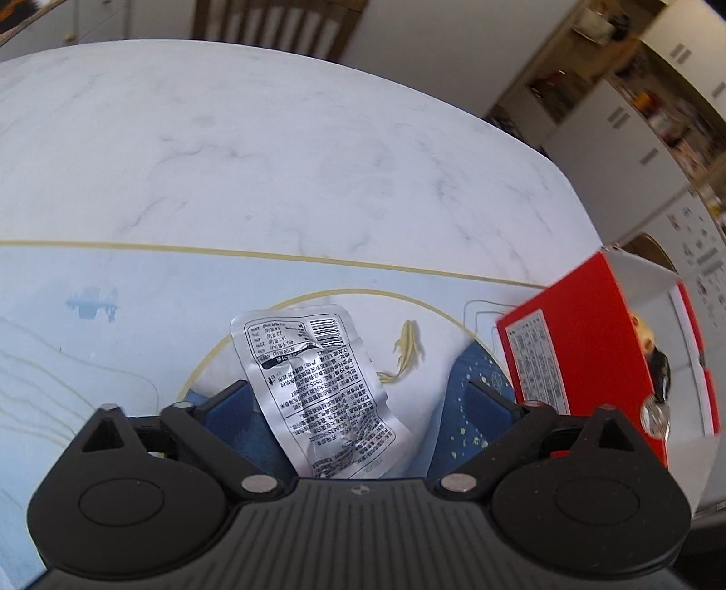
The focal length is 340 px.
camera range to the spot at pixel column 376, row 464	16.5 cm
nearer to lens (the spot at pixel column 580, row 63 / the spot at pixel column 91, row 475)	The spot at pixel column 91, row 475
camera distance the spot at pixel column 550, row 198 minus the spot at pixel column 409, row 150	9.7 cm
